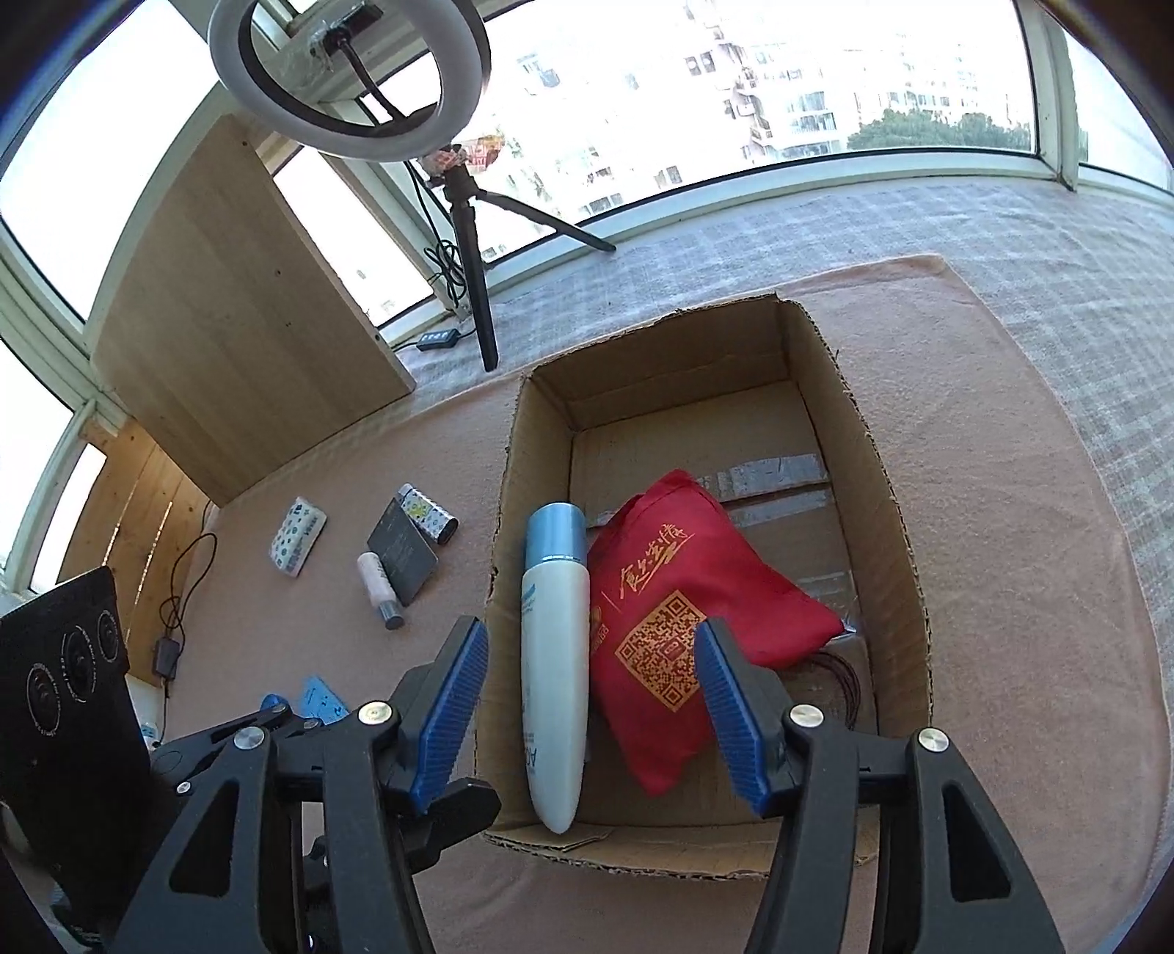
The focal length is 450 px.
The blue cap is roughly 29 mm across.
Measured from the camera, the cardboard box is 139 mm away.
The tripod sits 367 mm from the camera.
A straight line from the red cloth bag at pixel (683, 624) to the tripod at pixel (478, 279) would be 351 mm long.
